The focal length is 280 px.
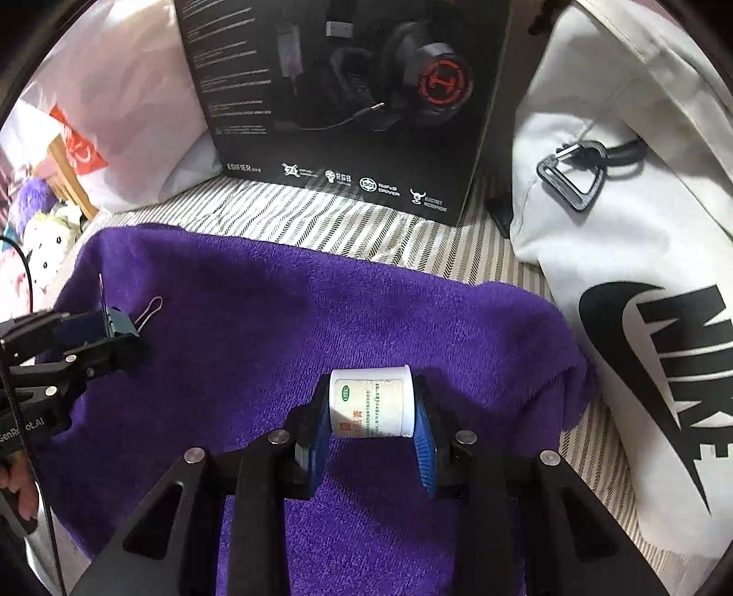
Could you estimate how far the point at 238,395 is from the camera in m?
0.123

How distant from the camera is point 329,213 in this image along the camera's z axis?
0.189 metres

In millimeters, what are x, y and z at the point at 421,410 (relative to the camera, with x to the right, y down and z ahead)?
(17, 33, 90)

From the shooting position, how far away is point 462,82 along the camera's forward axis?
0.097 metres

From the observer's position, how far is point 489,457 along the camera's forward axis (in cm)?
6.4

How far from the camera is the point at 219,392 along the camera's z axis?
0.404 feet

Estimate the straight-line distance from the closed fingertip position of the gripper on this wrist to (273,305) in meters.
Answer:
0.066

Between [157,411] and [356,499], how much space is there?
116mm

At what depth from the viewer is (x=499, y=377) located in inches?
4.38

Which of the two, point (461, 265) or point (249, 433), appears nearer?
point (249, 433)

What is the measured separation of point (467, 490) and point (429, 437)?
0.024 meters

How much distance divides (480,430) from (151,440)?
17.1 cm

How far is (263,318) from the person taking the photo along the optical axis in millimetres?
140

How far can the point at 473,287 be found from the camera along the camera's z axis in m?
0.113

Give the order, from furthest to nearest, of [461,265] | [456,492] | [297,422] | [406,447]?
[461,265] > [406,447] > [297,422] > [456,492]

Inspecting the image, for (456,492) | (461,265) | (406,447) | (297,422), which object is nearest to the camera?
(456,492)

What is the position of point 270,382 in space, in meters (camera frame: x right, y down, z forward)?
(-0.049, 0.034, 0.127)

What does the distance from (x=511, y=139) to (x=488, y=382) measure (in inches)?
5.81

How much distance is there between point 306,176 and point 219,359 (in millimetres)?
143

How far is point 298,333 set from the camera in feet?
0.448

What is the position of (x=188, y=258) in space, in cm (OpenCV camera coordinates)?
(-10.7, -3.1, 13.6)

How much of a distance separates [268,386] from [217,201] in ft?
0.569

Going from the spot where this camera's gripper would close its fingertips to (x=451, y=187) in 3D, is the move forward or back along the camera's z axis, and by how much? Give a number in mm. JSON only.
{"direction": "forward", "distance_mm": 27}

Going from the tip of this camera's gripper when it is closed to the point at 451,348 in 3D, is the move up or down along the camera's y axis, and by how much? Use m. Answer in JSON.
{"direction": "up", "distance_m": 0.020}

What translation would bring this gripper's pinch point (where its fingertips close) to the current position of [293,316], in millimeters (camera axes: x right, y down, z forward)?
(-41, -34, 8)

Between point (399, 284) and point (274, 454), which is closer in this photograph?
point (274, 454)

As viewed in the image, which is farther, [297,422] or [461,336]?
[461,336]
